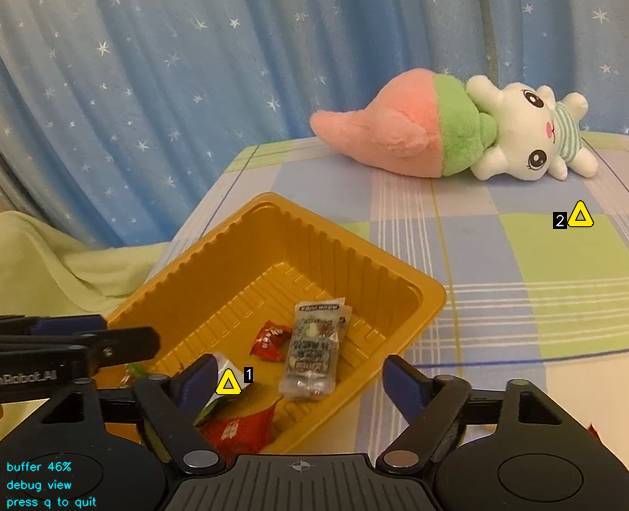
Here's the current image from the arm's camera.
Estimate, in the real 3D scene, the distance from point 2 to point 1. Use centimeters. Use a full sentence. The 3D distance between point 2 and point 1 comes to 40.5 cm.
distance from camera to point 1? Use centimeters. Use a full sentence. The estimated depth of point 1 from the camera is 25.3 cm.
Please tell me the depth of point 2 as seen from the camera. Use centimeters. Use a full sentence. The camera sees point 2 at a depth of 30.1 cm.
